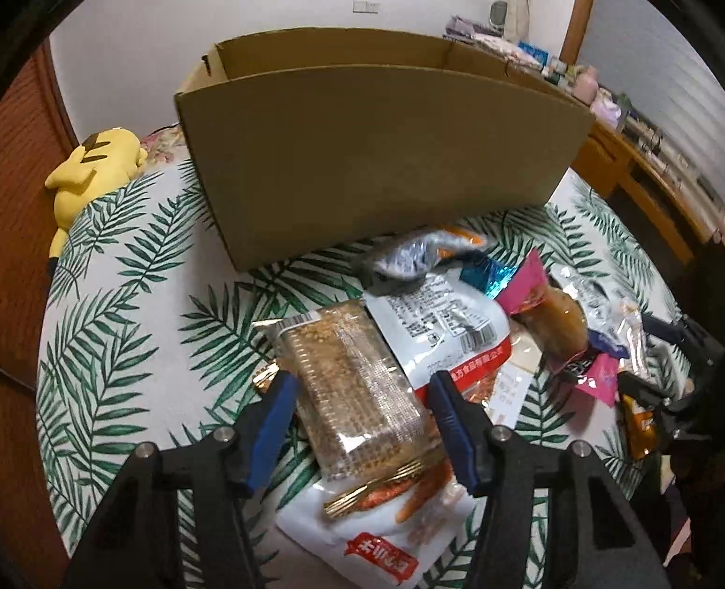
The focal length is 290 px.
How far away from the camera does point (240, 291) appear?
173 millimetres

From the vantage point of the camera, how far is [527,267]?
16.2cm

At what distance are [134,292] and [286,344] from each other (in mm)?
143

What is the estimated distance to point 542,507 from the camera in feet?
0.360

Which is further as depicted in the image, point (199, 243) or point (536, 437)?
point (199, 243)

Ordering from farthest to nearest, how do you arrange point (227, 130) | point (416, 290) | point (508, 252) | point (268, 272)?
point (508, 252) → point (268, 272) → point (416, 290) → point (227, 130)

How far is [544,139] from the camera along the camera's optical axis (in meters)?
0.168

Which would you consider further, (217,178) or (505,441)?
(217,178)

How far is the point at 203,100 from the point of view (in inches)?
3.21

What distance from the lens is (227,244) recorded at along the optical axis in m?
0.156

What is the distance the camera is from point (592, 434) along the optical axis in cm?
13.4

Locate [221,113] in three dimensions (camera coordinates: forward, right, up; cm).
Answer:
(9.0, -5.7, 7.4)

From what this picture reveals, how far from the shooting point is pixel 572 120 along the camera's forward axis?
0.152 m

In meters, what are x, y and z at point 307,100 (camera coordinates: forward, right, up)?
(0.100, -0.023, 0.082)

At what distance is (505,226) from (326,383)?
0.690ft

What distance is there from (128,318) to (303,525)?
0.173 metres

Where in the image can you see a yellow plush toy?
[95,169]

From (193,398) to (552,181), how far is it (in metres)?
0.341

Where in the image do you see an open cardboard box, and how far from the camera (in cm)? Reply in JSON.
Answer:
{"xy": [367, 151], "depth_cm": 13.7}
